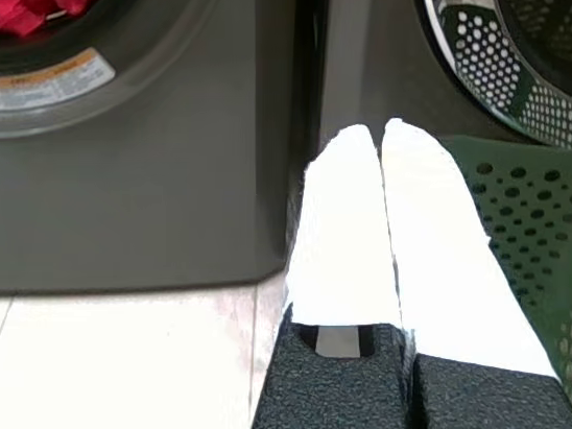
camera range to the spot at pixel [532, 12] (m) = 0.638
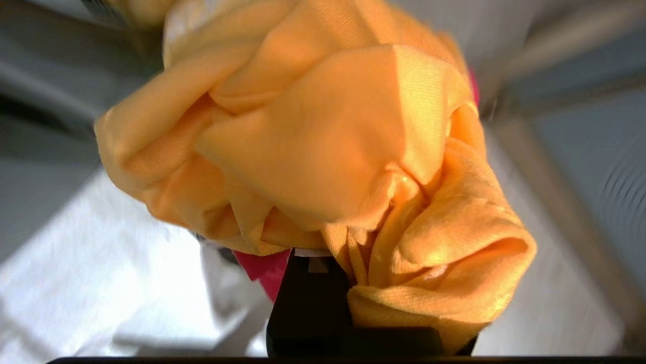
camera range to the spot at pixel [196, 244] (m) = 0.678
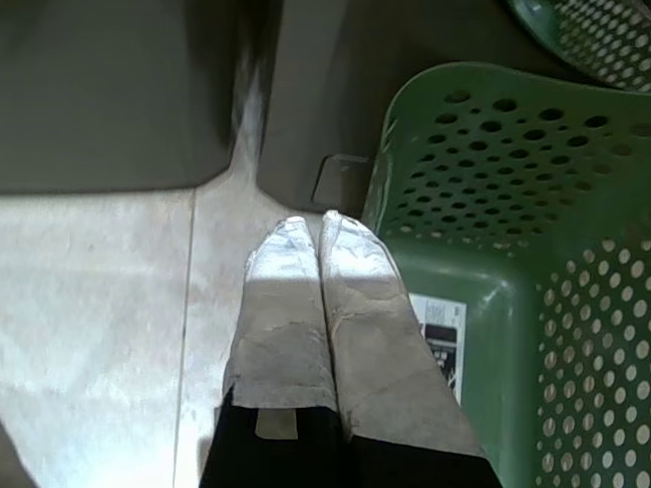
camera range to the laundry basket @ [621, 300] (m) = 0.648
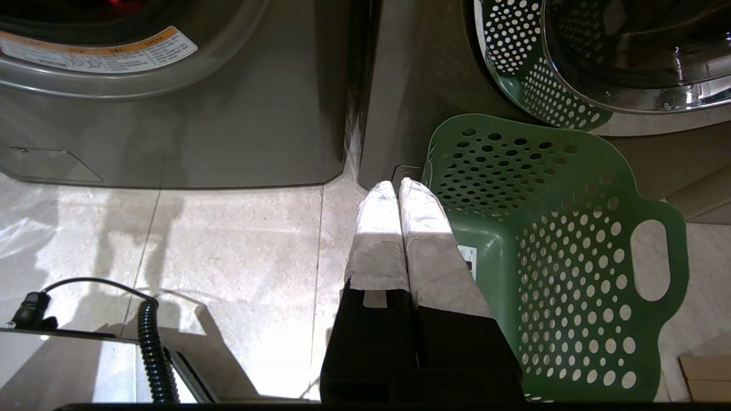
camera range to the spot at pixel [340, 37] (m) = 0.465
